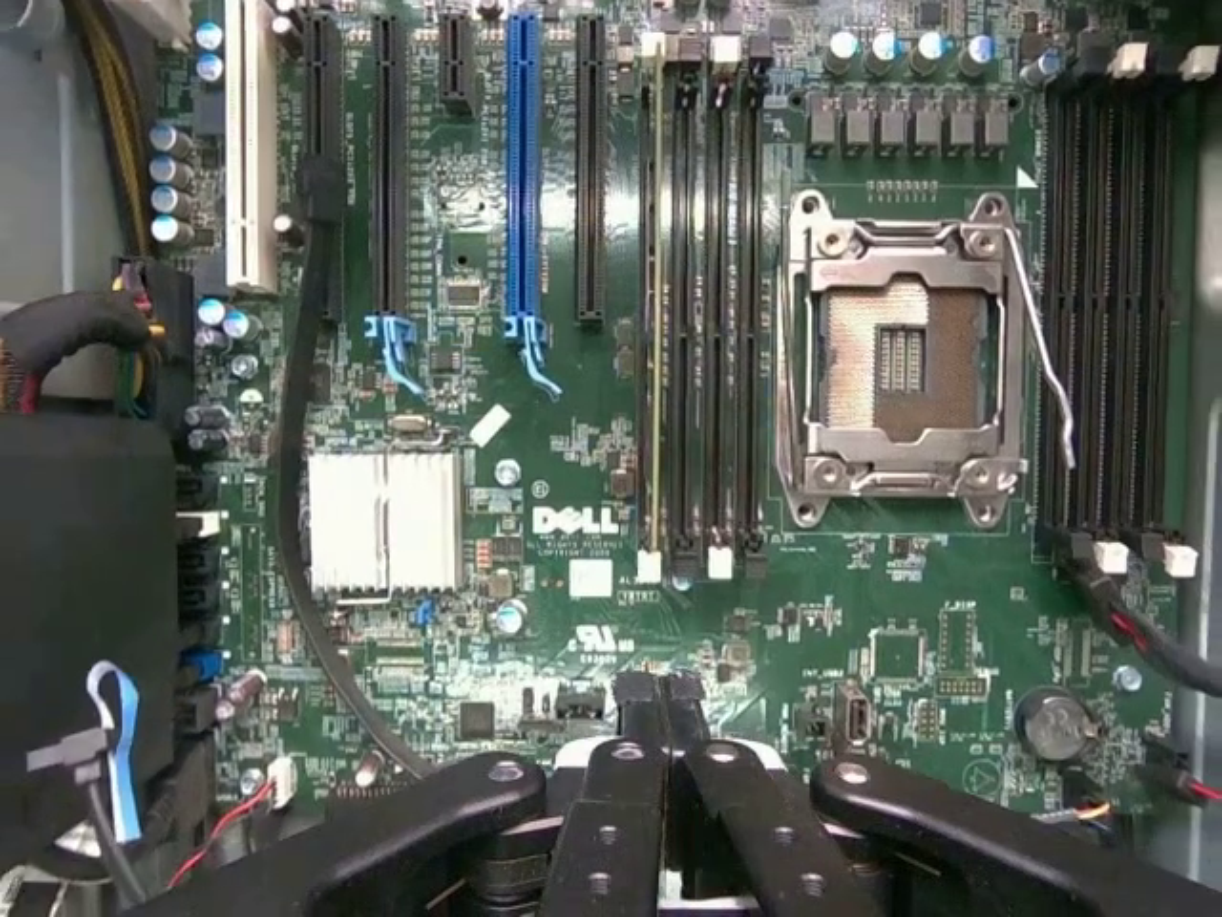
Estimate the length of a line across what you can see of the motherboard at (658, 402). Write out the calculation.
Real size ≈ 31.0 cm
Edge pixels: (196, 399), (1185, 407)
Size in the image = √((1185 − 196)² + (407 − 399)²) = 989 px
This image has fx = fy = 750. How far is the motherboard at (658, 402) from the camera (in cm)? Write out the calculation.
Depth = focal length × real size ÷ size in the image = 750 × 31.0 ÷ 989 = 23.5 cm
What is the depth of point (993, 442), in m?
0.228
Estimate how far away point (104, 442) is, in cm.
18.5
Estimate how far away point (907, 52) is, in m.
0.229
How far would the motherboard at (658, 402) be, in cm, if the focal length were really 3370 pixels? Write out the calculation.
Depth = focal length × real size ÷ size in the image = 3370 × 31.0 ÷ 989 = 105.6 cm
